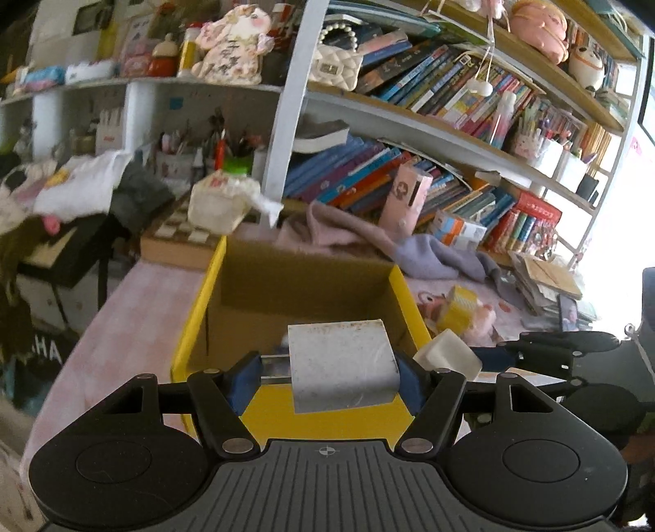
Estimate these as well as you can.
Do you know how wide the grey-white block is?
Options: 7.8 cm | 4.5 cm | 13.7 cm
4.5 cm
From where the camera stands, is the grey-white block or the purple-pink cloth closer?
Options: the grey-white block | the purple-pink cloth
the grey-white block
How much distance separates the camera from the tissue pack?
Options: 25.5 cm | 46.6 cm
46.6 cm
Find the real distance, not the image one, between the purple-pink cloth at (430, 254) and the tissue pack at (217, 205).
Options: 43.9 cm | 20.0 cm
43.9 cm
